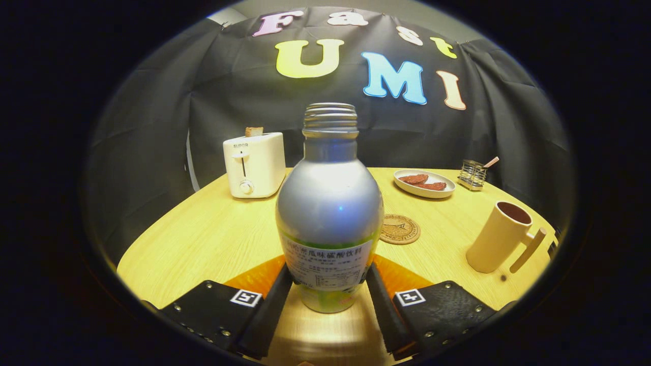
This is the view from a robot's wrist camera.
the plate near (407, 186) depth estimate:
41.3 cm
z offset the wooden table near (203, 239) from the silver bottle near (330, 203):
14.5 cm
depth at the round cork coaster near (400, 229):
26.8 cm
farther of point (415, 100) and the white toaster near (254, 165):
point (415, 100)
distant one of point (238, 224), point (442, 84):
point (442, 84)
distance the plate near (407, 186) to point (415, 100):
59.5 cm
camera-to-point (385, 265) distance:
11.4 cm
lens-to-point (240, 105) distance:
54.3 cm
